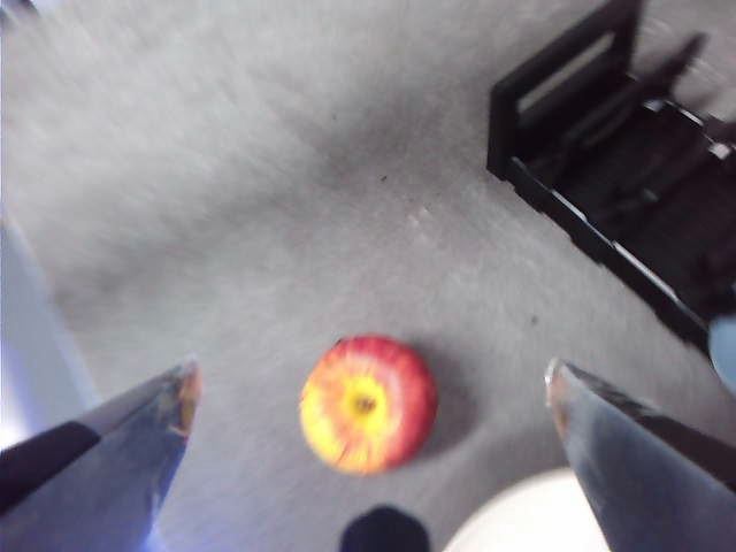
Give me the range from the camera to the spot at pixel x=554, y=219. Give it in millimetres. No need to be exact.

335 mm

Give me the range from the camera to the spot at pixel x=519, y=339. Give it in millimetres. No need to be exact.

313 mm

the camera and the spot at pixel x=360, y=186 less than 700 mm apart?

yep

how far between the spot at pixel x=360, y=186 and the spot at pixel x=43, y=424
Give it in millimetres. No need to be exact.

264 mm

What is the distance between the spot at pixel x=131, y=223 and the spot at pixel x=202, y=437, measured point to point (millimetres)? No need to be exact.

176 mm

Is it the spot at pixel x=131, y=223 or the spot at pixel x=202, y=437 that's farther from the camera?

the spot at pixel x=131, y=223

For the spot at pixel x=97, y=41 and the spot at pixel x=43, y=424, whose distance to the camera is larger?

the spot at pixel x=97, y=41

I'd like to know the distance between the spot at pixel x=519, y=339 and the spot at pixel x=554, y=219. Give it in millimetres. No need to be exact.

84 mm

